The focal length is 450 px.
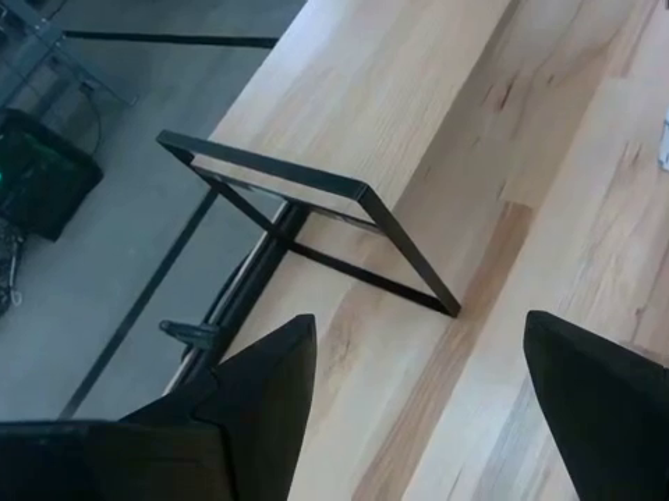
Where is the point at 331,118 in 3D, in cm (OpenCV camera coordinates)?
(-0.2, -9.1, 31.5)

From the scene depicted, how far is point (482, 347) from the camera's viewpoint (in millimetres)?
340

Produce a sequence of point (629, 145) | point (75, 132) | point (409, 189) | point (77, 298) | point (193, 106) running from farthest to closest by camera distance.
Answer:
point (75, 132)
point (193, 106)
point (77, 298)
point (629, 145)
point (409, 189)

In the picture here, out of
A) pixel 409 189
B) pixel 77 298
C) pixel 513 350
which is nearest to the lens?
pixel 409 189

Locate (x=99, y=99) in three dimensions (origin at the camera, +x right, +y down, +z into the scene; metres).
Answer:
(-1.517, -0.983, 3.085)

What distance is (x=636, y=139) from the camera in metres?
0.353

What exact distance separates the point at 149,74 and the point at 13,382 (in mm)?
1899

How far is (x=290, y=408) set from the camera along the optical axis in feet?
0.282

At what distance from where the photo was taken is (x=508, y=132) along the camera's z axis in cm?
41.8

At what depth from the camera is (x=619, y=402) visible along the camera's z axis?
66 mm

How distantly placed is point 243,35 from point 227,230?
4.333 feet

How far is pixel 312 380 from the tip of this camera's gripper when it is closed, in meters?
0.028

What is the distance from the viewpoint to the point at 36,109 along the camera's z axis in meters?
2.800

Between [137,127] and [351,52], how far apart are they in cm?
272.2

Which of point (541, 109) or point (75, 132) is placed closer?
point (541, 109)

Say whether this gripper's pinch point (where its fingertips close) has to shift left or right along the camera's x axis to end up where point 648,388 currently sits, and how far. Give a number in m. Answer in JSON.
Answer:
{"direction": "right", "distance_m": 0.026}

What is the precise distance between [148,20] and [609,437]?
3.943 m

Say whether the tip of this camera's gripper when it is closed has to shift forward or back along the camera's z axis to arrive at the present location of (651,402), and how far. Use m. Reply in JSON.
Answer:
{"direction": "back", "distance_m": 0.049}

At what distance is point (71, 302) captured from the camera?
2.273m

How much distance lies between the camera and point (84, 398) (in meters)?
1.928

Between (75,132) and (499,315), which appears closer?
(499,315)

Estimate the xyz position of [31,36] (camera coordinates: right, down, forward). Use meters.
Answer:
(-1.625, -1.154, 2.594)

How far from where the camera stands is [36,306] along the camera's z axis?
2388 mm

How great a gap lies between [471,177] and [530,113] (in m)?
0.085

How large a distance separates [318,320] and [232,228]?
1606 mm

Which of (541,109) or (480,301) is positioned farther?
(541,109)

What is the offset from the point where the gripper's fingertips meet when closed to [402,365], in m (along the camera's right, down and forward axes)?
(0.035, 0.074, 0.257)
